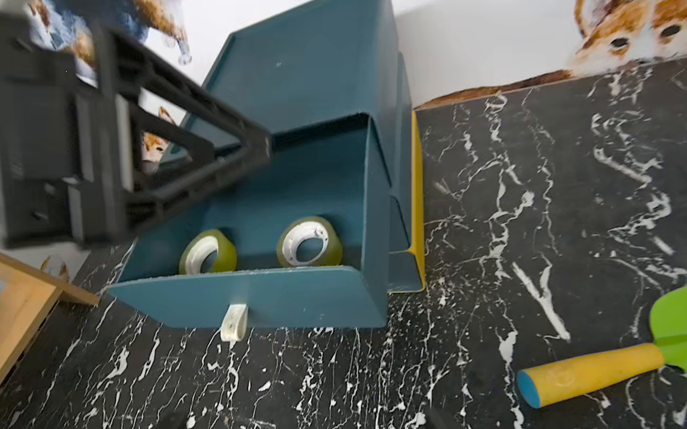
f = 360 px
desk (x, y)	(588, 231)
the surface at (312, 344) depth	400 mm
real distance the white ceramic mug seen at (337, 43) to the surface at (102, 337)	not visible
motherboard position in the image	not in this picture
